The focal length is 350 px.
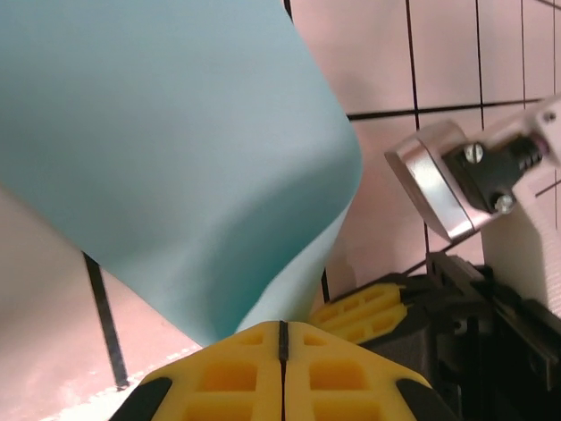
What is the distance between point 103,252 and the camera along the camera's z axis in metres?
0.115

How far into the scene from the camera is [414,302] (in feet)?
0.460

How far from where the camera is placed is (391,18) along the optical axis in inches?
8.17

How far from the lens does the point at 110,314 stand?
4.62 inches

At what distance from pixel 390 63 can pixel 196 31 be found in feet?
0.410

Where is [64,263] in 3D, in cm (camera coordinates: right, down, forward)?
(-6.7, 1.6, 10.8)

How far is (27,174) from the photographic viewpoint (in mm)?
102

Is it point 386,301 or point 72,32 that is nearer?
point 72,32

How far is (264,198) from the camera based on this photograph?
0.509 ft

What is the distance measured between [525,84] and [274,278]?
350 millimetres

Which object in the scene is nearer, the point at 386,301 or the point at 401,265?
the point at 386,301

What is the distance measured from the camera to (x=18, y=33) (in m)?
0.099

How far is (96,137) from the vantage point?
0.370 ft

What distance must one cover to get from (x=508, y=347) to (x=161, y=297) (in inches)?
4.78

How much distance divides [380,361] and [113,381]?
0.095 metres

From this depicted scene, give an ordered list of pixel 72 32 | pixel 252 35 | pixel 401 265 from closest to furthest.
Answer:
pixel 72 32, pixel 252 35, pixel 401 265

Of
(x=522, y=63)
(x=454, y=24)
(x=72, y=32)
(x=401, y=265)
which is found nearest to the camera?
(x=72, y=32)

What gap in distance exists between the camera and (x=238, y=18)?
14.3 cm

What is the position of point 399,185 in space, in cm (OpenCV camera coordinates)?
(7.4, -1.5, 21.8)

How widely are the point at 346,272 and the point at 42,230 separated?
0.459ft

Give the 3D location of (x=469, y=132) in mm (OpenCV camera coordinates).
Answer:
(149, -61, 277)

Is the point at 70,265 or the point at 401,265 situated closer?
the point at 70,265

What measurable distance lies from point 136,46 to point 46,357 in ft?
0.340
